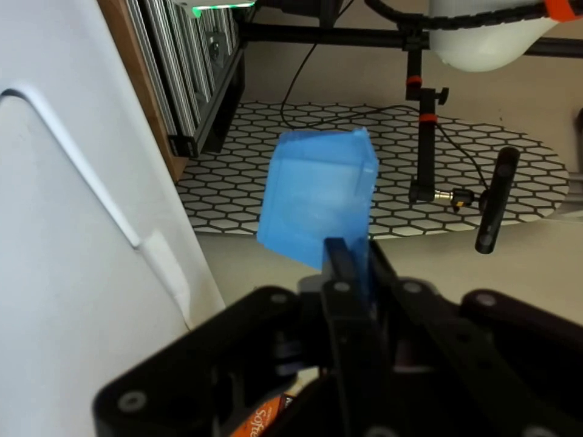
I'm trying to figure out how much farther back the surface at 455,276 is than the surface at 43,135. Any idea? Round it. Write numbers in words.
twenty-four inches
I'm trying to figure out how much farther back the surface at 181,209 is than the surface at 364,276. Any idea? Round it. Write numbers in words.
twelve inches
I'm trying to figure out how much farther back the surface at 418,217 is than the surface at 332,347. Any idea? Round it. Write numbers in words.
thirty inches
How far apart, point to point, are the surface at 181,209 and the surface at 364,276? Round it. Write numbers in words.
thirteen inches
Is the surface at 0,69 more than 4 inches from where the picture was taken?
yes
